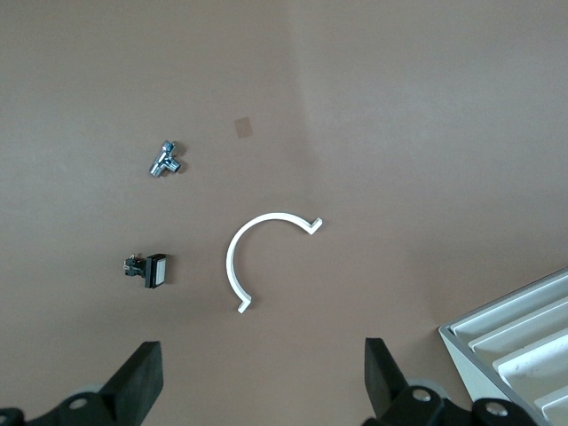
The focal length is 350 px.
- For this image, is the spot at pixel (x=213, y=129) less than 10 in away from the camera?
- No.
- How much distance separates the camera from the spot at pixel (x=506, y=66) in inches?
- It's roughly 21.2 in from the lens.
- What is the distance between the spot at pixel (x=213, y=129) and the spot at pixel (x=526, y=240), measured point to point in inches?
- I'd say 21.5 in.
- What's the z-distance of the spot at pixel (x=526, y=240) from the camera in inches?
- Estimated at 22.3 in.
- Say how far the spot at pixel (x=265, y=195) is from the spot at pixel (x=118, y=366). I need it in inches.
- Around 15.2 in, point to point.
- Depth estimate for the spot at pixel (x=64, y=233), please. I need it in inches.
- 22.0 in or so.
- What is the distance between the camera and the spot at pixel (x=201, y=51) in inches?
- Maybe 20.9 in.
